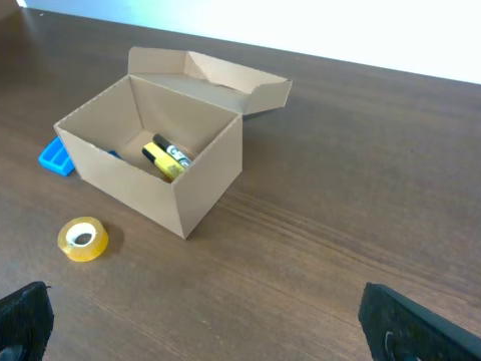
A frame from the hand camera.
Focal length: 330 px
How far is the yellow tape roll beyond where the jaws currently end, along the gripper axis?
=> 267 mm.
my fingertips and the yellow highlighter, less than 800 mm apart?
=> Yes.
how far left-right is the yellow tape roll relative to the hand
=> Left 158 mm.
